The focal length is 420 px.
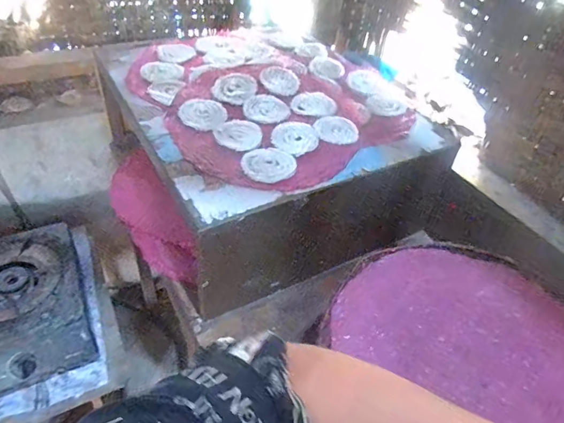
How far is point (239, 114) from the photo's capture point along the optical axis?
76.5cm

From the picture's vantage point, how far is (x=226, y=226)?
1.945 ft

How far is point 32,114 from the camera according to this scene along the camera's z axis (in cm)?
112.8

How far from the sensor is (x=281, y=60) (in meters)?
0.929

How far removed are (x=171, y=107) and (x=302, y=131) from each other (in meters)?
0.246

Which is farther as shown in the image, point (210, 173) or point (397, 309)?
point (210, 173)

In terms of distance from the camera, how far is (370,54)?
127.4 cm

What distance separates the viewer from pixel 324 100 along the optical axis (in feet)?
2.676

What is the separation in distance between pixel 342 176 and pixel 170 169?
27.5cm

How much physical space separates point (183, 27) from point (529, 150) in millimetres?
958

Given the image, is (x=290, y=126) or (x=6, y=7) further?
(x=6, y=7)

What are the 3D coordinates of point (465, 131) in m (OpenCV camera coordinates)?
(0.477, -0.206, 1.087)

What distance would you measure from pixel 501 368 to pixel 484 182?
21.14 inches

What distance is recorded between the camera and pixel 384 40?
121.6 cm

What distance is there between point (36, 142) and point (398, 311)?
3.505 ft

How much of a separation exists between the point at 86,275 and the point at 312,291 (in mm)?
650

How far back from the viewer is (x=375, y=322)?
1.719 ft

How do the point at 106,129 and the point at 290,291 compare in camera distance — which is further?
the point at 106,129

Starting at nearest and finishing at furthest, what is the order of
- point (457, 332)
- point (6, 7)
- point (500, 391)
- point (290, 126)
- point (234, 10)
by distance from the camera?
point (500, 391)
point (457, 332)
point (290, 126)
point (6, 7)
point (234, 10)

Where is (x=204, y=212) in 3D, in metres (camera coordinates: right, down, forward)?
(-0.110, 0.002, 0.594)

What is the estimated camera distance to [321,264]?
791 mm

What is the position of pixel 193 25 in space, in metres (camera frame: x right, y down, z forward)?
(-0.257, -0.539, 1.216)

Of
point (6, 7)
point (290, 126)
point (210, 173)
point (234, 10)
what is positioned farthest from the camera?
point (234, 10)
